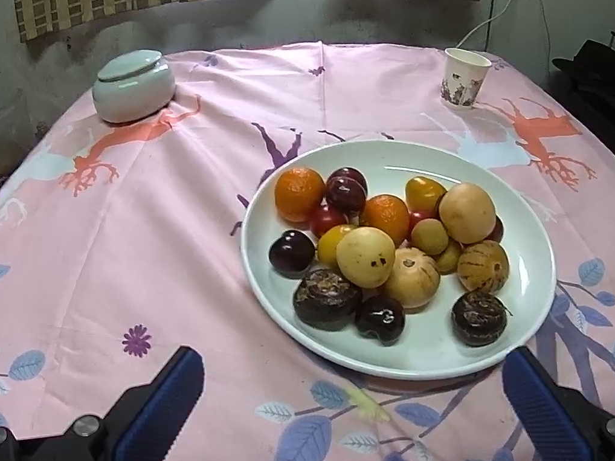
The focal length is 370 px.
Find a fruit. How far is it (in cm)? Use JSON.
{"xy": [388, 245], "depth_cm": 24.0}
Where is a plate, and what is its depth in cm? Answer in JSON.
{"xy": [527, 300], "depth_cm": 26.9}
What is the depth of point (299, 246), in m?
0.273
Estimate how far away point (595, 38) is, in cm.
109.5
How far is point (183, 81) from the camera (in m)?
0.562
